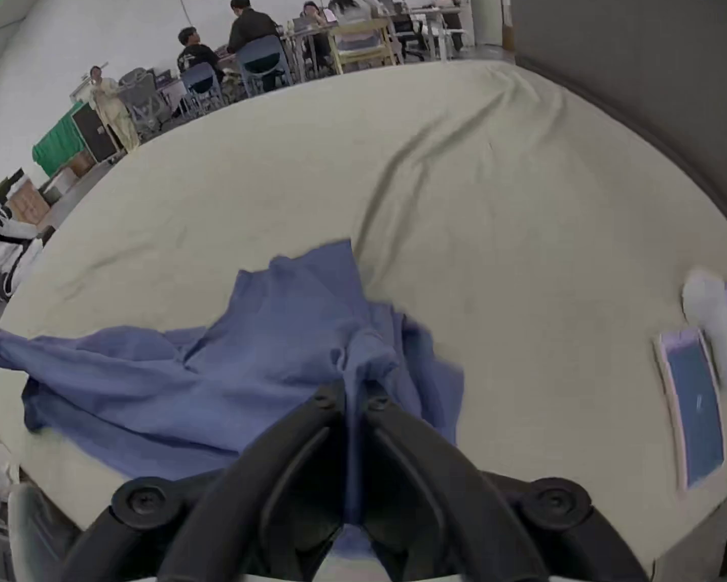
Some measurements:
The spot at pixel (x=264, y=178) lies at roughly 46.7 cm from the camera.
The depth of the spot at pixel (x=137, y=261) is 39.6 cm.
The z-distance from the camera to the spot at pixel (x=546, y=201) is 30.9 cm.
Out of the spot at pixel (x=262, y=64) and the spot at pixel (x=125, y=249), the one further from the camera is the spot at pixel (x=262, y=64).
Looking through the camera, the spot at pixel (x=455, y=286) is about 26.2 cm away.
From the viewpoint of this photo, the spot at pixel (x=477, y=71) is 75.6 cm away.
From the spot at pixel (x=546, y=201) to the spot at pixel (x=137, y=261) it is 63.4 cm.
